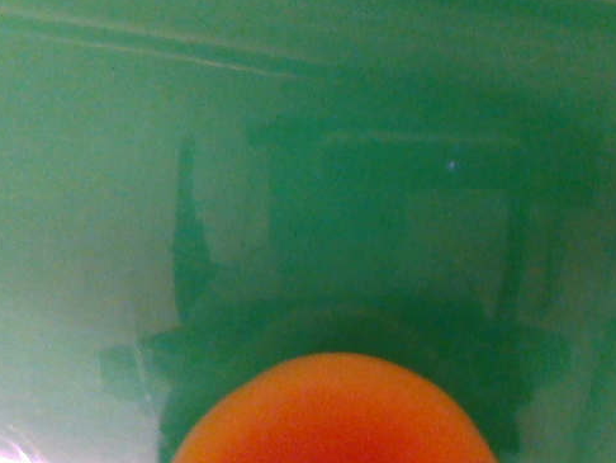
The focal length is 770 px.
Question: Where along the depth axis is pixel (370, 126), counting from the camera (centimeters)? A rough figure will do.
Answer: 15 cm

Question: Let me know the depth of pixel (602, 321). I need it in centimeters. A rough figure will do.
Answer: 15 cm

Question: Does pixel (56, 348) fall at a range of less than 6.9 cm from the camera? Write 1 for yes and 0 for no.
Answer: 0

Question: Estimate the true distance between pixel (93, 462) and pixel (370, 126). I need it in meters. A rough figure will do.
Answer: 0.09 m

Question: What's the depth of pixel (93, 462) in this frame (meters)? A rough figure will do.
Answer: 0.16 m

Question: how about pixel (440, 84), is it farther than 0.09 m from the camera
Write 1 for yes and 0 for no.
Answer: 1

